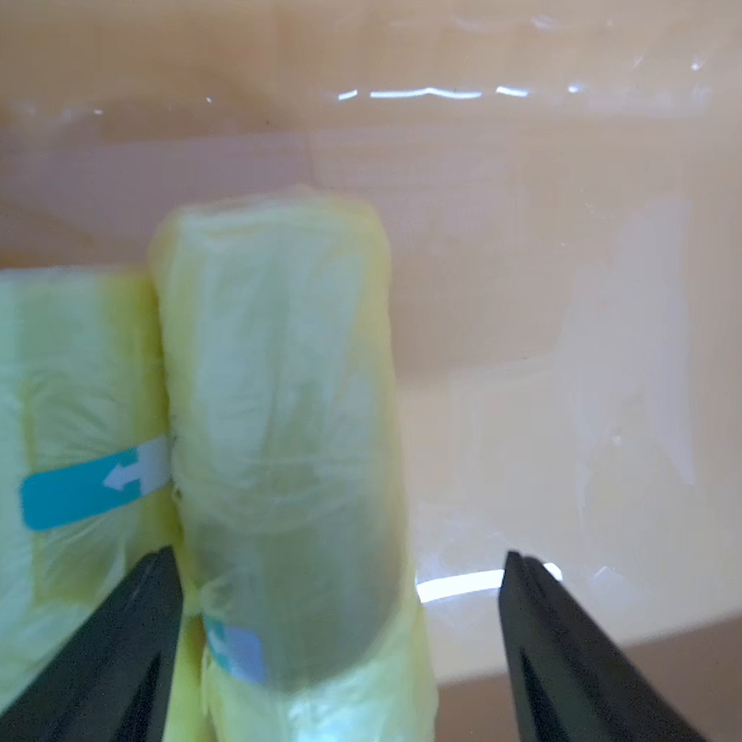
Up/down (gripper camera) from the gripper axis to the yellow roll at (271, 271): Up
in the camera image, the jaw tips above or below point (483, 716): Above
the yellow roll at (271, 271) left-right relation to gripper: Left
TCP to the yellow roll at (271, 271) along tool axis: 0.9 inches
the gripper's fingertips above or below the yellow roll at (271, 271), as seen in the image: Below
